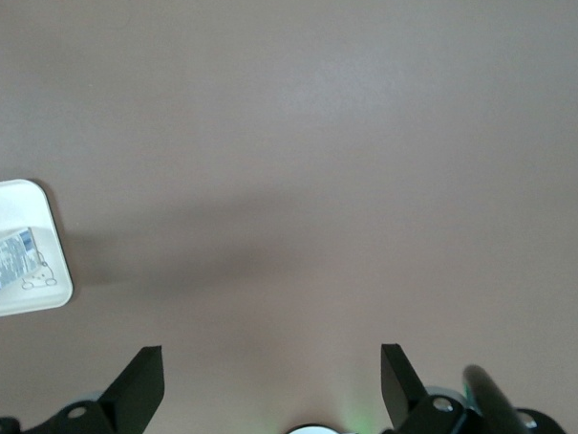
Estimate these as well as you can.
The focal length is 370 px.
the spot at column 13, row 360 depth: 67.1 centimetres
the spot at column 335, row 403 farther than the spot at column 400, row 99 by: 11.9 centimetres
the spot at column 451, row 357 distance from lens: 66.7 centimetres
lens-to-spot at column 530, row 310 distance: 64.6 centimetres
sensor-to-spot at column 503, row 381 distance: 67.8 centimetres
